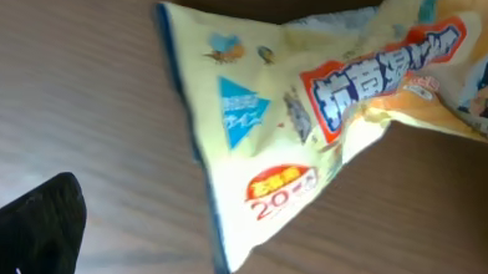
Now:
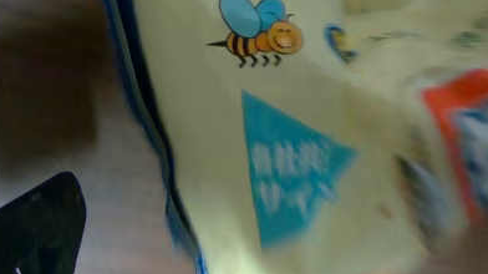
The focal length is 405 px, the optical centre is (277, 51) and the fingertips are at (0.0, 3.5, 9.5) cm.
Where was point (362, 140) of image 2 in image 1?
[273, 95]
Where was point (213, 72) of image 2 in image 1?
[205, 67]
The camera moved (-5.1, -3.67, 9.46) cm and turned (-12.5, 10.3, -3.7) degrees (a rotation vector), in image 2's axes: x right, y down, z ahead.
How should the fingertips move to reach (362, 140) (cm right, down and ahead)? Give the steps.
Same point in image 1: (273, 95)
Lens distortion: small
Without the rotation = (273, 95) rotated by (12.5, -10.3, 3.7) degrees = (199, 3)
Disparity in x = 199 - 362 = -163 px
Pixels from centre = 199 - 277 = -78 px
Depth = (focal length × move right - pixels from centre × move ahead) / disparity = (405 × (-5.1) - (-78) × 9.46) / (-163) = (-2065.5 - (-737.88)) / (-163) = -1327.62 / (-163) = 8.1 cm
Right of the camera = (x - centre x) × depth / focal length = (362 - 277) × 8.1 / 405 = 1.7 cm
Down from the camera = (y - centre y) × depth / focal length = (140 - 51) × 8.1 / 405 = 1.8 cm
Offset = (right, down, depth) - fingertips = (1.7, 1.8, 8.1) - (0.0, 3.5, 9.5) = (1.7, -1.7, -1.4) cm
Is that point where the fingertips would close? no
